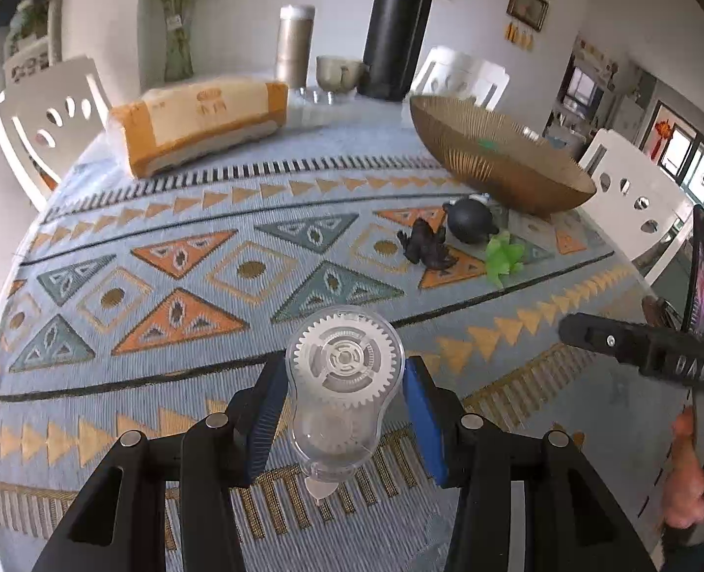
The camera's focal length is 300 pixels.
From this vantage point, how far off is pixel column 499, row 308?
A: 10.4 cm
B: 20.0 cm
Answer:
B
Depth of pixel column 538, row 308 from the viewer?
A: 20.7 cm
B: 40.6 cm
C: 10.6 cm
D: 79.5 cm
Answer:
A
So which is further, pixel column 297, row 211 or pixel column 500, row 416?
A: pixel column 297, row 211
B: pixel column 500, row 416
Answer:
A
From the camera, how far is pixel column 488, row 101?
A: 37.1 cm
B: 21.4 cm
C: 64.1 cm
Answer:
C
